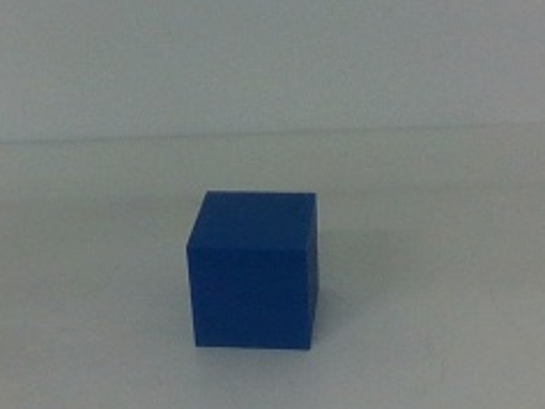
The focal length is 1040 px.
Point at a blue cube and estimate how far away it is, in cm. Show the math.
Location: (251, 244)
Edges: (251, 194), (251, 345)
Size in the image = 345 - 194 = 151 px
True size ≈ 6.5 cm
Distance = focal length × true size / size in the image = 1040 × 6.5 / 151 = 44.8 cm
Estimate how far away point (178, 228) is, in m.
0.549
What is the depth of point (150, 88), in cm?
64.8
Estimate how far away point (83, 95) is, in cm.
65.2
